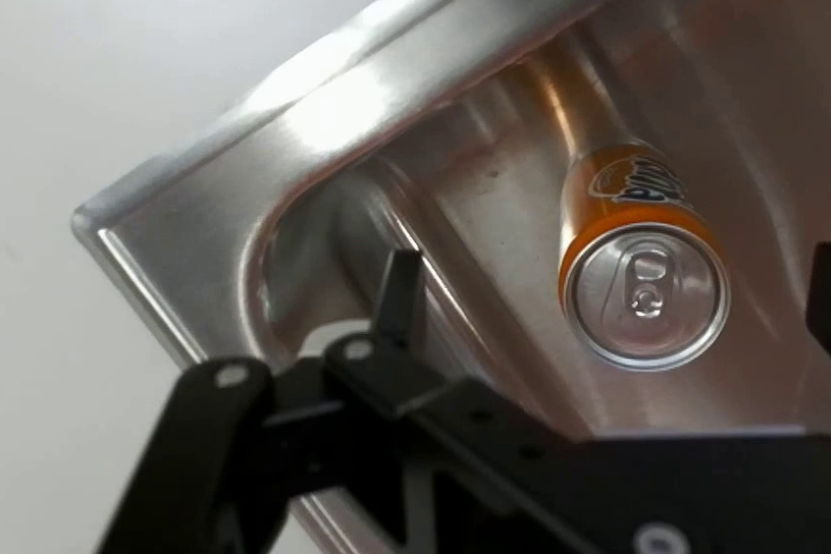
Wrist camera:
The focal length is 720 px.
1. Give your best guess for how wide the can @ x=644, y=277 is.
I'd put it at 52 mm.
